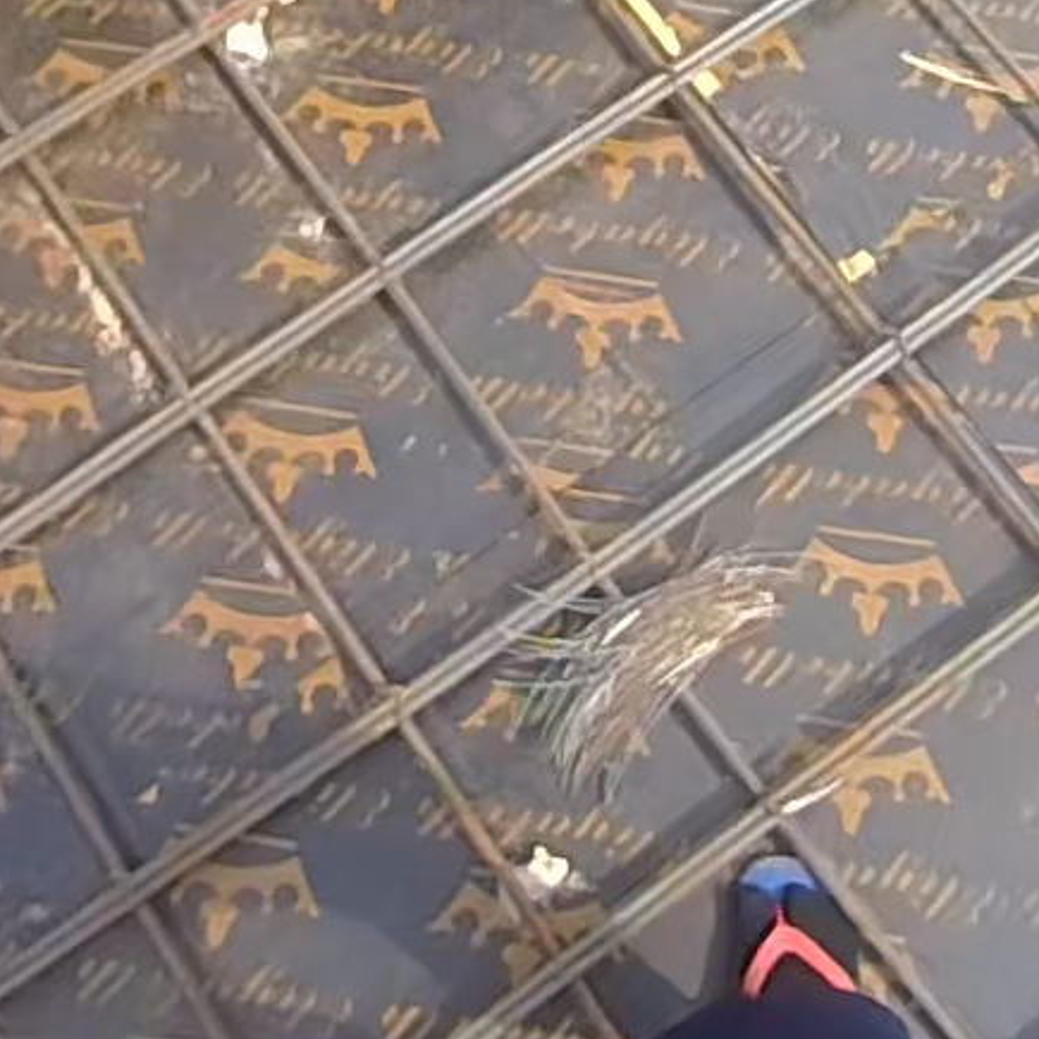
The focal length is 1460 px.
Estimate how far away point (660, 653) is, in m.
1.32
